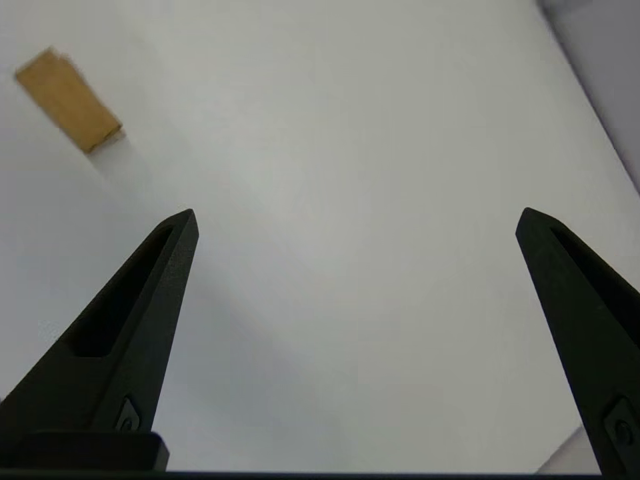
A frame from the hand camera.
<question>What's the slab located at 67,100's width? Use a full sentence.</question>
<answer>The span of the slab located at 67,100 from edge to edge is 0.035 m.</answer>
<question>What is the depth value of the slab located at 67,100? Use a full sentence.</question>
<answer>The picture puts the slab located at 67,100 at a depth of 0.284 m.</answer>
